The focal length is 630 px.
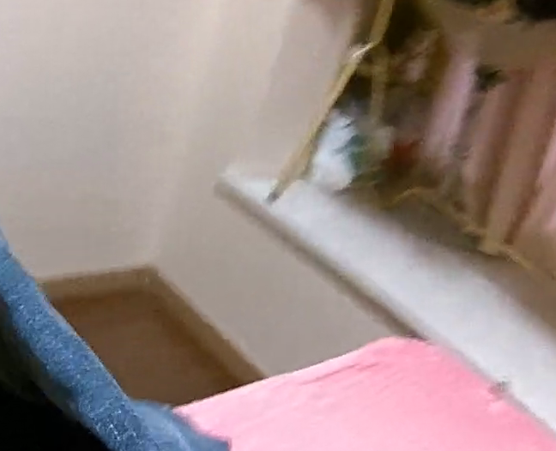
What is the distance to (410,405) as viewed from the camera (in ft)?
2.836

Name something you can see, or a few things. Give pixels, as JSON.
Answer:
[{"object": "pale wall", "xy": [87, 47]}, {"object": "brown floor", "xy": [165, 321]}]

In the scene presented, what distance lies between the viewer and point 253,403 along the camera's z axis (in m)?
0.745

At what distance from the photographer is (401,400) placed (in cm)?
86.8

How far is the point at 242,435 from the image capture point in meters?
0.684

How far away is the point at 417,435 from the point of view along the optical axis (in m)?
0.804
